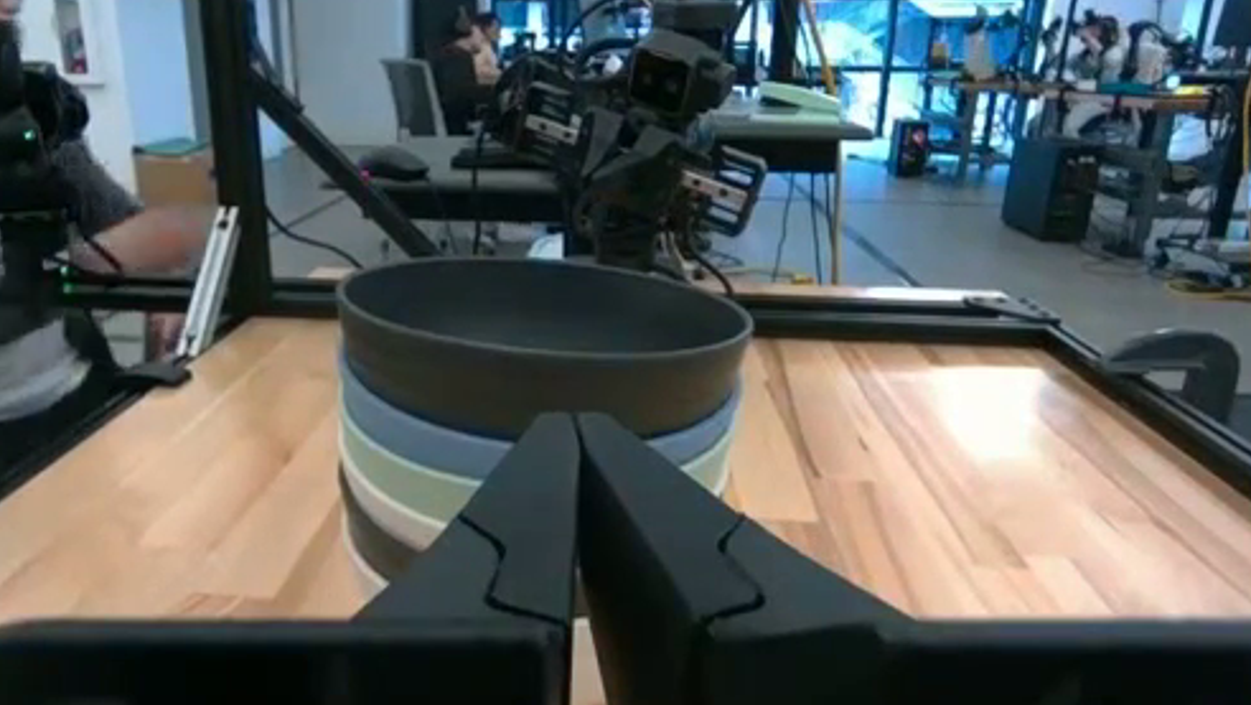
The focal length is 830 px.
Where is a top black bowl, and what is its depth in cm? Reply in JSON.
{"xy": [507, 327], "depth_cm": 37.7}
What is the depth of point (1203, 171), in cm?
413.1
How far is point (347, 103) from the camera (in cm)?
572.5
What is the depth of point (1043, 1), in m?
4.911
